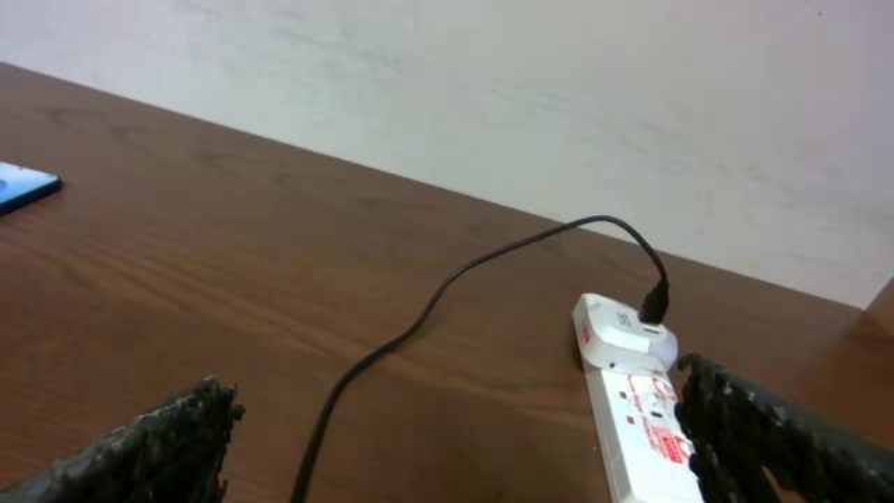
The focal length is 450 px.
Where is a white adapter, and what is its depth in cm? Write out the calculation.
Pixel: (629, 348)
Opposite edges: (593, 407), (674, 391)
Size in the image = √((674 − 593)² + (407 − 391)²) = 83 px
True size ≈ 5.8 cm
Distance from the camera = focal length × true size / size in the image = 450 × 5.8 / 83 = 31.4 cm
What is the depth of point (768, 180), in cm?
55.4
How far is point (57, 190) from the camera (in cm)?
39.4
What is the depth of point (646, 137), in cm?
55.3
